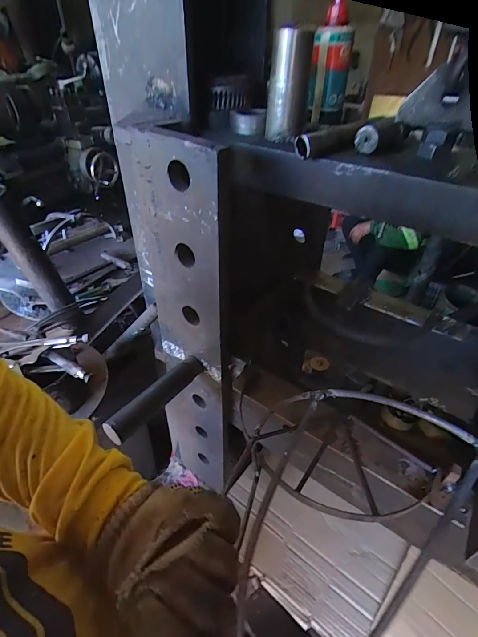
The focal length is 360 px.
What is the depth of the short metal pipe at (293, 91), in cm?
38.8
